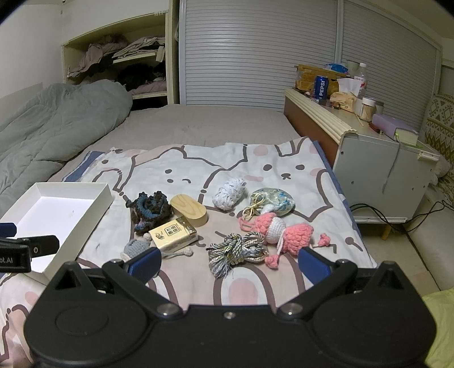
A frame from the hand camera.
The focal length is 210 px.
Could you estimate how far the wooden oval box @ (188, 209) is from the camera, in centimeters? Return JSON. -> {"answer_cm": 39}
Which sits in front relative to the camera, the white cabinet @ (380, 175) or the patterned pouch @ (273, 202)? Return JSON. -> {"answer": "patterned pouch"}
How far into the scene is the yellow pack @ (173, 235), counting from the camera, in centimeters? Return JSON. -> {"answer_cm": 33}
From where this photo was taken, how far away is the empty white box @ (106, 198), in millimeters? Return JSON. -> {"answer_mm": 412}
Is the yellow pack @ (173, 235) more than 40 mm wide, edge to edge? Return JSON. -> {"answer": true}
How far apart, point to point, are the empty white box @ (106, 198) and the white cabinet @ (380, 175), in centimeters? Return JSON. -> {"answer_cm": 68}
